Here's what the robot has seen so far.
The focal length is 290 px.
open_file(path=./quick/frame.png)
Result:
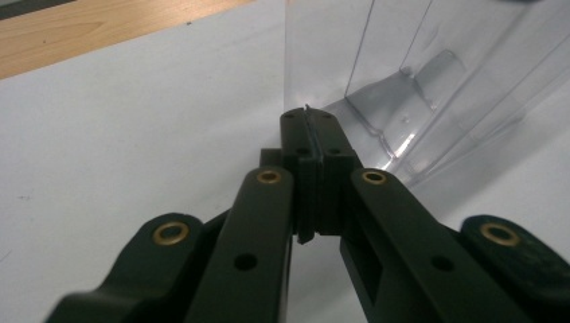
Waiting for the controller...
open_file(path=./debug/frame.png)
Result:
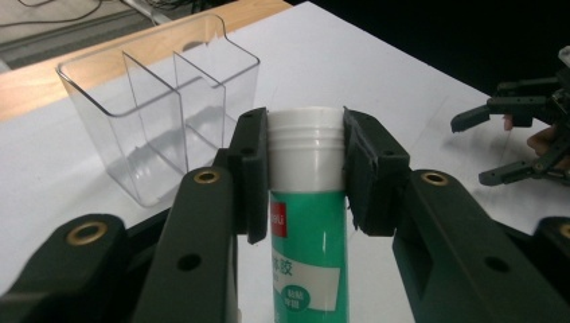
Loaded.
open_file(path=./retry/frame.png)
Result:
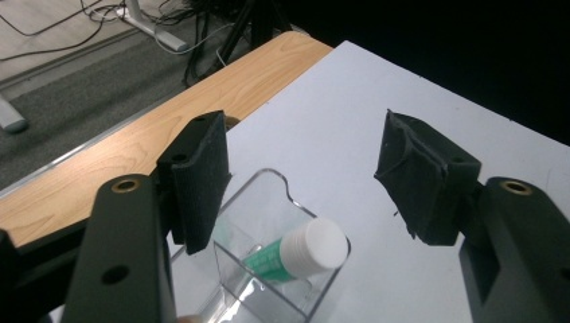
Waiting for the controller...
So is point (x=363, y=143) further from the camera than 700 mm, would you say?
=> No
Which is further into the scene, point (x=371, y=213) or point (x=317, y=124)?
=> Point (x=317, y=124)
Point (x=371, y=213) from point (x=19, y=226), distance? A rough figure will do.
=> 300 mm
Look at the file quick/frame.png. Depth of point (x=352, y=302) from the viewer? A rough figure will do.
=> 113 mm
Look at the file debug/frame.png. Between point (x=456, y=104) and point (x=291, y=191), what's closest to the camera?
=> Point (x=291, y=191)
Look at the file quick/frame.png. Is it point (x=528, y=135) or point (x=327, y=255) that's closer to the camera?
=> Point (x=327, y=255)
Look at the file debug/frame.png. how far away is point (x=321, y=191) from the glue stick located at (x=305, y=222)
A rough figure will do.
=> 12 mm
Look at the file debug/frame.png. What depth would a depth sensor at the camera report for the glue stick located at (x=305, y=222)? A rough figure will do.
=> 98 mm
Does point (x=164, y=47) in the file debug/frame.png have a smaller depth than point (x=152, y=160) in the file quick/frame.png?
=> No
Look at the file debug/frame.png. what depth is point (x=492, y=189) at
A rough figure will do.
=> 323 mm
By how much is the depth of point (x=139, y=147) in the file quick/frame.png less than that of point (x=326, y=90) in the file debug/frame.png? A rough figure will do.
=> 233 mm
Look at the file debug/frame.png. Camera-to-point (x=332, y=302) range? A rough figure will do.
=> 99 mm
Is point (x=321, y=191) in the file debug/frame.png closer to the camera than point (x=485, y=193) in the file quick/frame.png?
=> Yes
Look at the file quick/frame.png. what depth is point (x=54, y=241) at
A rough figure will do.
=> 122 mm
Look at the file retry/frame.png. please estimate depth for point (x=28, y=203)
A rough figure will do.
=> 253 mm
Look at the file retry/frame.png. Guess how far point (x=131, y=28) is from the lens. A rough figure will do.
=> 1525 mm
